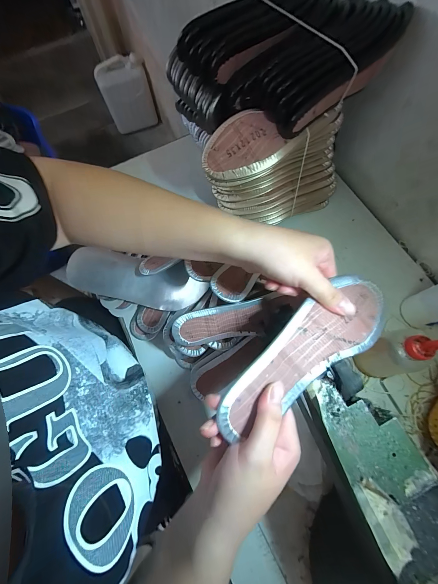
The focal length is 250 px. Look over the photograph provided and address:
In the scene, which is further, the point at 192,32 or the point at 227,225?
the point at 192,32

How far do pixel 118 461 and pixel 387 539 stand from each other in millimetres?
221

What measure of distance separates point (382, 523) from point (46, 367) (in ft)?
0.951

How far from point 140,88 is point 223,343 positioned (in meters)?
1.609

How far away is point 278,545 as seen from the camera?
0.347 m

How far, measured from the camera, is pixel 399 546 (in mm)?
196

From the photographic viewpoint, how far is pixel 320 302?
0.244 m

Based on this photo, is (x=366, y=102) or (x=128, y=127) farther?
(x=128, y=127)

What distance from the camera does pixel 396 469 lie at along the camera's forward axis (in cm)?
21.2

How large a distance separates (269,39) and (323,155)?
0.608 ft

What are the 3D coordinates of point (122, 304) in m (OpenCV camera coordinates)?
(-0.167, 0.021, 0.433)

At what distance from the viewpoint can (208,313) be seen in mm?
335

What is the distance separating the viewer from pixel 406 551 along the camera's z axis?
194 mm

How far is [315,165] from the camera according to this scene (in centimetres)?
41.7

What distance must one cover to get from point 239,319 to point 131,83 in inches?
63.34

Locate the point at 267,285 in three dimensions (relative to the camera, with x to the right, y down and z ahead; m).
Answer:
(0.050, -0.008, 0.252)

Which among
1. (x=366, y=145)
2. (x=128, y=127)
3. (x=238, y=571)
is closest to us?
(x=238, y=571)

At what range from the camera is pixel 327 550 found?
32.7 centimetres

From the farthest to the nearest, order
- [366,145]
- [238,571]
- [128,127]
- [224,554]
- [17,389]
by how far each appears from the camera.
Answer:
[128,127] > [366,145] > [238,571] > [224,554] > [17,389]

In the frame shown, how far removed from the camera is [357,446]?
21.7cm

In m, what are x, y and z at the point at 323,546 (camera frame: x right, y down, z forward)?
(0.135, 0.331, 0.332)

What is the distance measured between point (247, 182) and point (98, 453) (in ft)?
1.255
